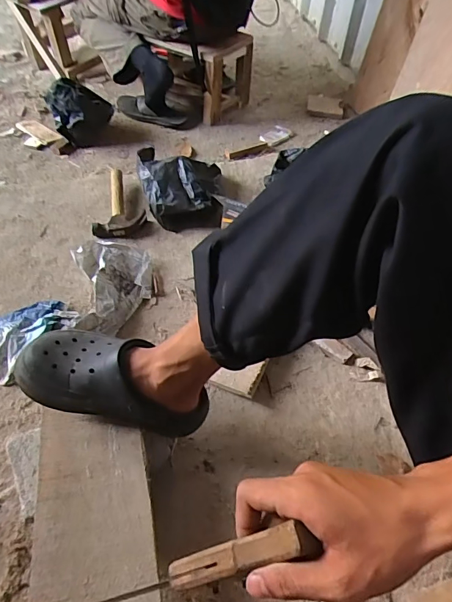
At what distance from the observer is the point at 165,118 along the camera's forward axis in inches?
51.06

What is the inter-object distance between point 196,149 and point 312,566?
1.182 metres

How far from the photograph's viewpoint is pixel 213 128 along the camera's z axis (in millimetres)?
1325

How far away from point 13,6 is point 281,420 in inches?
60.96

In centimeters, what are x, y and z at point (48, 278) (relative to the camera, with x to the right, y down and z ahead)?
(-37.8, -4.9, 88.1)

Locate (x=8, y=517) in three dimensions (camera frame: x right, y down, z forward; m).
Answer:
(-0.313, 0.312, 0.597)

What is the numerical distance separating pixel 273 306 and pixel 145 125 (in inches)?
43.86

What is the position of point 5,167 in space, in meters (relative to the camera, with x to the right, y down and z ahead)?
(-0.624, -0.378, 1.172)

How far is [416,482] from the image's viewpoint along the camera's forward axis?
0.864ft

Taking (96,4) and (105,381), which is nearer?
(105,381)

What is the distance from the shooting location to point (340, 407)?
721 millimetres

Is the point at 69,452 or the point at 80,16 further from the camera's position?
the point at 80,16

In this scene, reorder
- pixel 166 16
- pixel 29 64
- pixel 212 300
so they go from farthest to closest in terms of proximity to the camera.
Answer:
pixel 29 64
pixel 166 16
pixel 212 300

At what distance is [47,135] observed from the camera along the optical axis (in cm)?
124.8

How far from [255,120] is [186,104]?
0.247 m

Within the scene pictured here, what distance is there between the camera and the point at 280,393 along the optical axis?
2.409ft

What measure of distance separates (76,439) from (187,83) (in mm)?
1235

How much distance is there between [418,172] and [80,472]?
53.6cm

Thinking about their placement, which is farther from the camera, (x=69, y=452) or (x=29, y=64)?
(x=29, y=64)

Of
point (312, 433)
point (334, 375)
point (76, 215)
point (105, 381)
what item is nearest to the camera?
point (105, 381)

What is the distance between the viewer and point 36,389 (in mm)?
561

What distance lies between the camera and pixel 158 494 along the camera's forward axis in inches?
24.00

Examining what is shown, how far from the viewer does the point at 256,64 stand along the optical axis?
1636 mm
